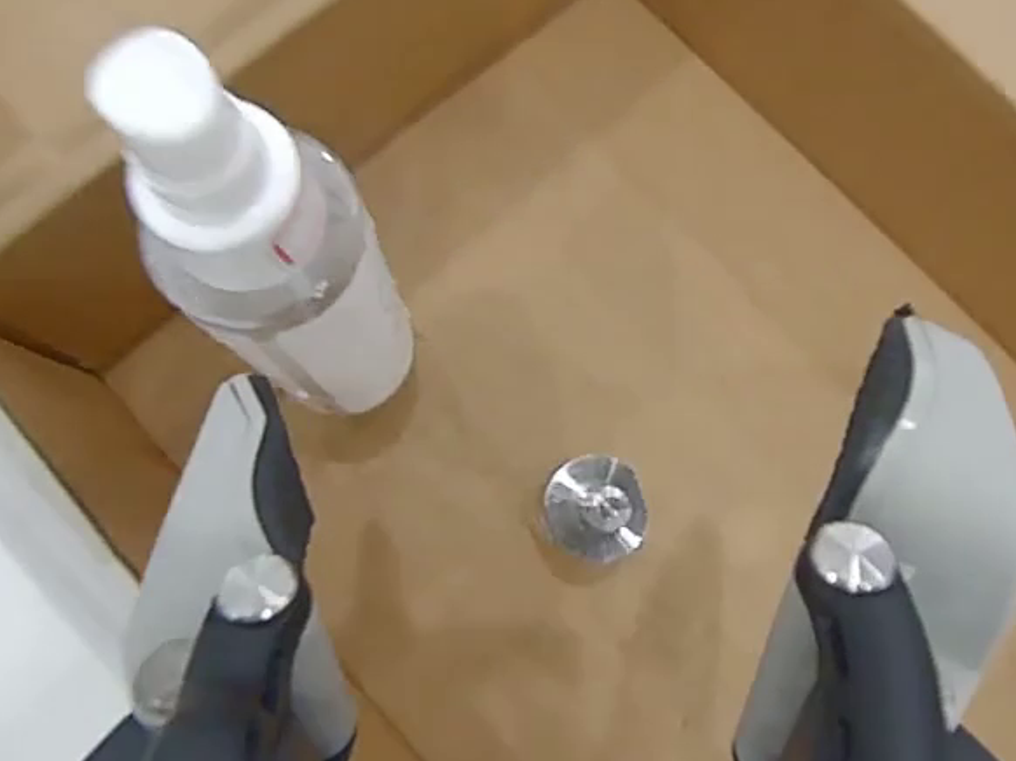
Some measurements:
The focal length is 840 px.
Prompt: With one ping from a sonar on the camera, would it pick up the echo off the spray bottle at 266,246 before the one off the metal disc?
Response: yes

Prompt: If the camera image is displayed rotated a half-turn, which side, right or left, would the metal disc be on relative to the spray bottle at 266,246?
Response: left

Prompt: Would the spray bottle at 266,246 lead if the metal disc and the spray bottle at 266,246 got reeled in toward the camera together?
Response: yes

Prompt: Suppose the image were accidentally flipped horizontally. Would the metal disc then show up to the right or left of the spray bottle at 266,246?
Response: left

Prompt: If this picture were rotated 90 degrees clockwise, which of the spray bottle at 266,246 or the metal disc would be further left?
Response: the metal disc

